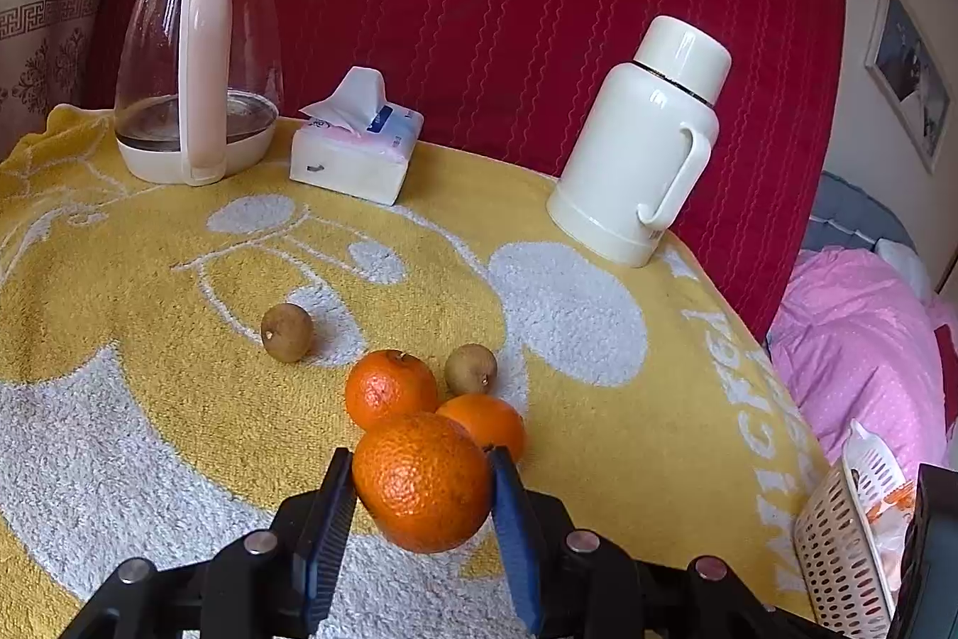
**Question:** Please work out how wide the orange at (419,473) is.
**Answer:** 31 mm

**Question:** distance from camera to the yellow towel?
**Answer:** 151 mm

